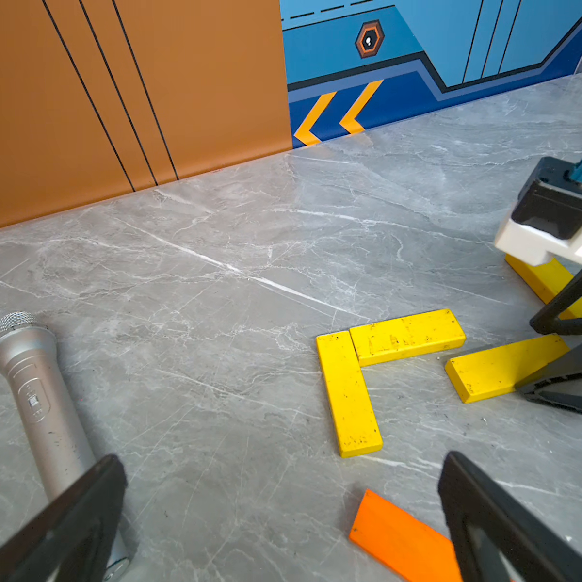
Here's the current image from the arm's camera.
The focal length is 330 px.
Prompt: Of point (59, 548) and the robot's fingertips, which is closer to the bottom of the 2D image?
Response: point (59, 548)

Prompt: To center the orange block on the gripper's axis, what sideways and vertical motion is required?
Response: right: 0.071 m and down: 0.126 m

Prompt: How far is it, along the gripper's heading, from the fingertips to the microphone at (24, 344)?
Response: 0.167 m

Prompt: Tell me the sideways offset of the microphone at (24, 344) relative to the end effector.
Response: left: 0.224 m

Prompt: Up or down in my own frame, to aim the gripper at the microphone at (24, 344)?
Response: down

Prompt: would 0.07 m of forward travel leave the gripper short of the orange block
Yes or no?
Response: no

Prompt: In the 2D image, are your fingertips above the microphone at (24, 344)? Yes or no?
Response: no

